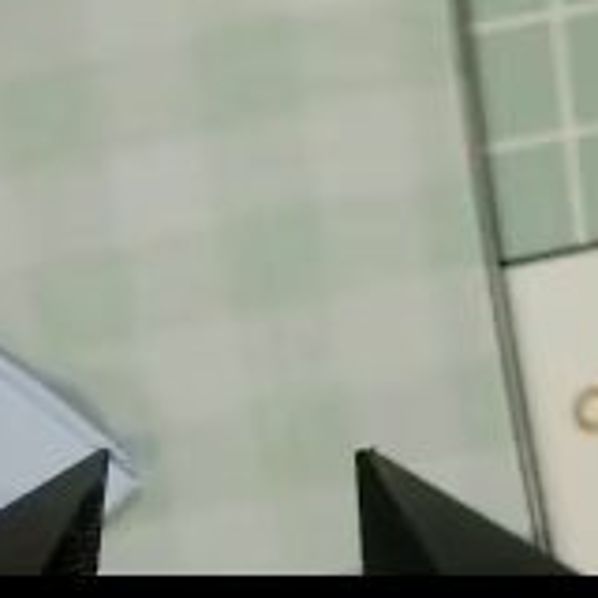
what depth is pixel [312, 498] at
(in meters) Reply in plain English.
The range from the camera to pixel [312, 498] is 0.372 m.
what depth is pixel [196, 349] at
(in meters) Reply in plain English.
The range from the camera to pixel [196, 349] is 0.366 m.
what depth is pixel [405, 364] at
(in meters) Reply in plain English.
The range from the camera to pixel [405, 364] is 0.374 m.
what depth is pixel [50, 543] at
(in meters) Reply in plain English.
The range from the camera to pixel [50, 543] is 0.143 m.
